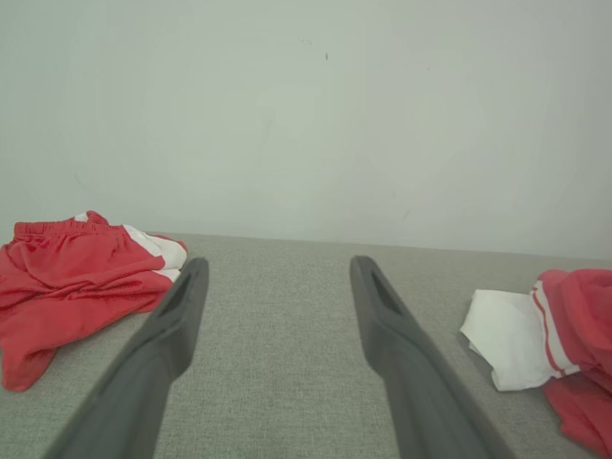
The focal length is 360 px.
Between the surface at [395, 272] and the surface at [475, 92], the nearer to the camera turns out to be the surface at [395, 272].
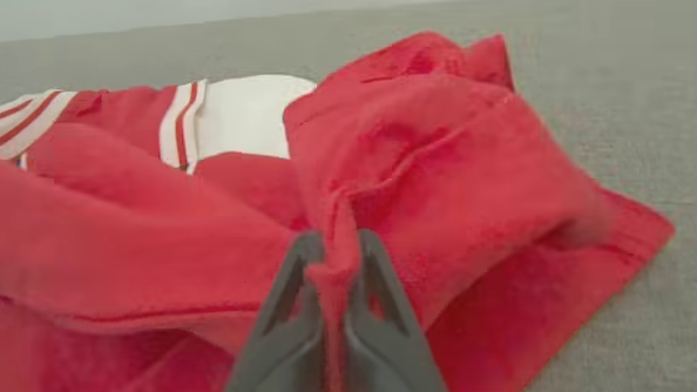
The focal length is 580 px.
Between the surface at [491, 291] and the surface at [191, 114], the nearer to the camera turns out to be the surface at [491, 291].
